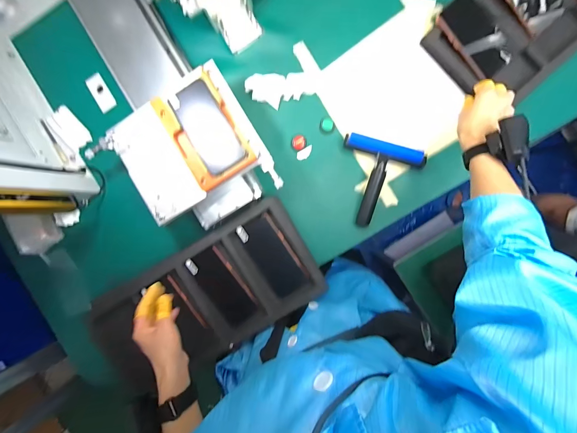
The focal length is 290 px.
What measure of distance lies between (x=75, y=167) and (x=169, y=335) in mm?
448

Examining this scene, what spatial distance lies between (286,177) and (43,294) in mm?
602

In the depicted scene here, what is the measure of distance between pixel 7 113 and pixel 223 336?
0.603 meters

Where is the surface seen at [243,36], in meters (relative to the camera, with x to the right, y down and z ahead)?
(-0.093, -0.371, 0.602)

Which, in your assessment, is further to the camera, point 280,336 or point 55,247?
point 55,247

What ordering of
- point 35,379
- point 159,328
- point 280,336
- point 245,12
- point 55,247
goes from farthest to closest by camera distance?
point 35,379
point 55,247
point 245,12
point 280,336
point 159,328

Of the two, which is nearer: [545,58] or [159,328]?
[159,328]

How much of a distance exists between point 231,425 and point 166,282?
1.292 feet

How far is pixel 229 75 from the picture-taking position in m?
0.640

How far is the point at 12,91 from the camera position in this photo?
1.980 ft

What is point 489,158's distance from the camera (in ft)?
1.391

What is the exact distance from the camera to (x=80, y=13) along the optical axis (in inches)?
22.21

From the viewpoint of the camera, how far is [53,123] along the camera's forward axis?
0.635 m

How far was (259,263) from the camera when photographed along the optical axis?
0.588m

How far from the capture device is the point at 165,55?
1.847ft

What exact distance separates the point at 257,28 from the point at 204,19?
11.0 centimetres

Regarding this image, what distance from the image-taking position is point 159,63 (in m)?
0.560

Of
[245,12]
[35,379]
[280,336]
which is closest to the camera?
[280,336]

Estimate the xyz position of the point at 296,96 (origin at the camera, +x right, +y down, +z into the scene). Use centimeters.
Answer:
(1.8, -25.1, 60.8)

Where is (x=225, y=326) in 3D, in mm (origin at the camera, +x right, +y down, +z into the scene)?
(-130, 226, 602)

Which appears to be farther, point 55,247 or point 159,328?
point 55,247

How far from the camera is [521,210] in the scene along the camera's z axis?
1.158ft

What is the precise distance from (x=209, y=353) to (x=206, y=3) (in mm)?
657
